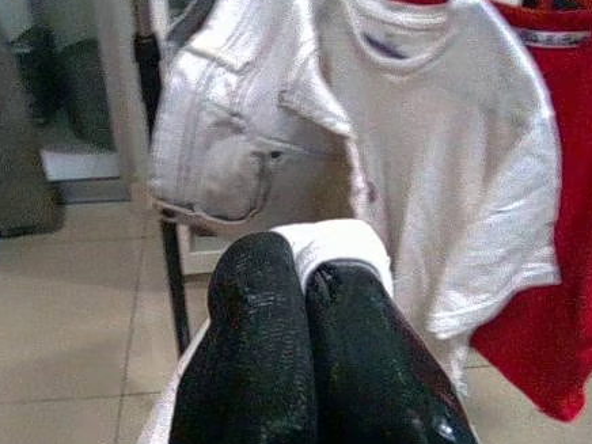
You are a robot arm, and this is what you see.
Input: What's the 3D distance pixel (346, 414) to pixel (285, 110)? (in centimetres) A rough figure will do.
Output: Looks like 35 centimetres.
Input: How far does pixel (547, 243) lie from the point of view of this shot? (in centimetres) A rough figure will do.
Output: Its depth is about 45 centimetres.
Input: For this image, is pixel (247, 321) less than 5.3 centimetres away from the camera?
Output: no
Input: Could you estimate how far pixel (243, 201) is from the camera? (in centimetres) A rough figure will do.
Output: Around 48 centimetres.
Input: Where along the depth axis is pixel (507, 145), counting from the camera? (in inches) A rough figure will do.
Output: 15 inches, roughly.
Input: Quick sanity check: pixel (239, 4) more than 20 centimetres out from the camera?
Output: yes
